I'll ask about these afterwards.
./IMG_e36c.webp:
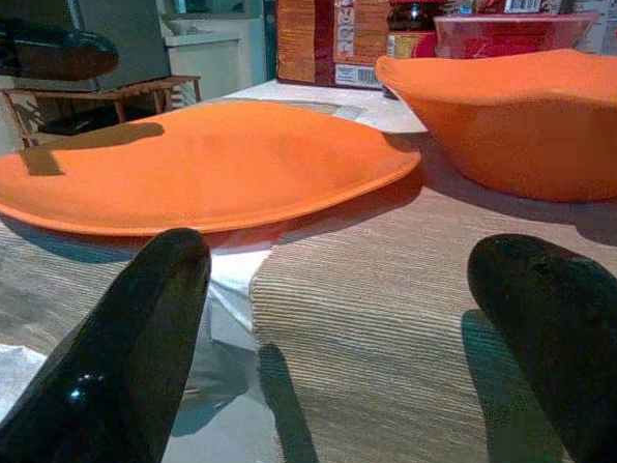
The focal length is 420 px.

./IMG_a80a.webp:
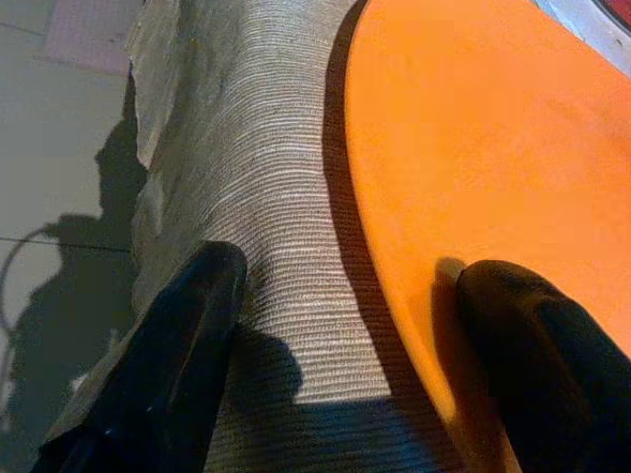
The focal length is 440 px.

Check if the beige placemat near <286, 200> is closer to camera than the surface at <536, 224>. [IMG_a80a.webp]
yes
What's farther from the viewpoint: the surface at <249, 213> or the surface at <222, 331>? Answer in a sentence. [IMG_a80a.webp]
The surface at <249, 213> is farther.
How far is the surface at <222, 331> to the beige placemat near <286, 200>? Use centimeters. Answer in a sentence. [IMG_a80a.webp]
The distance is about 3.7 centimetres.
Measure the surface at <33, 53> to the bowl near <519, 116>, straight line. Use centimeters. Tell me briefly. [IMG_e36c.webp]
Around 24.4 centimetres, point to point.
